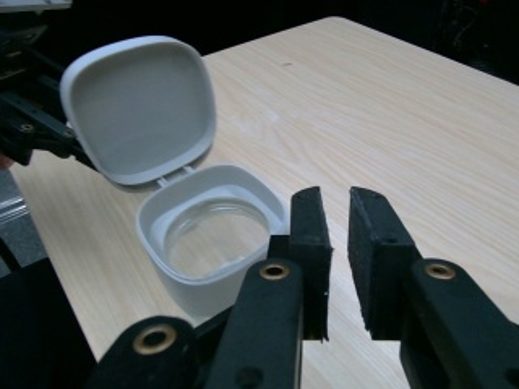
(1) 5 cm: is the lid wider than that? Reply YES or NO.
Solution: YES.
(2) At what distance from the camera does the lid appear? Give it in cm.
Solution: 18.1
